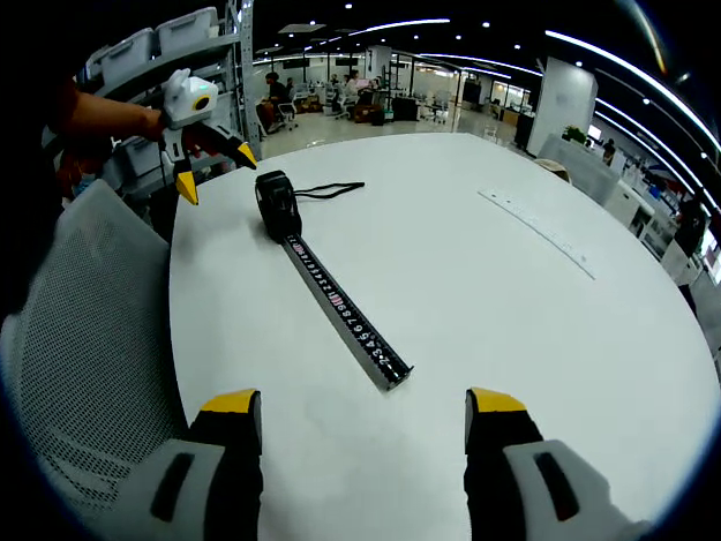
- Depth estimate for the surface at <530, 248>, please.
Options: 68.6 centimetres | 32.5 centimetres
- 32.5 centimetres
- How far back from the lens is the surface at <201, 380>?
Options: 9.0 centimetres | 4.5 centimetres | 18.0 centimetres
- 18.0 centimetres
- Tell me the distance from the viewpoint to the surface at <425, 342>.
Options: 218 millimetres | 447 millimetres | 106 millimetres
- 218 millimetres
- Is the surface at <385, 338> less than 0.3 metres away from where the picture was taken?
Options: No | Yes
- Yes
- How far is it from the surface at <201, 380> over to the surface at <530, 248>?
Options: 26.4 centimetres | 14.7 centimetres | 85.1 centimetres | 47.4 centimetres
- 47.4 centimetres
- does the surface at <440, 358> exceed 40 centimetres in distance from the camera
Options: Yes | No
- No
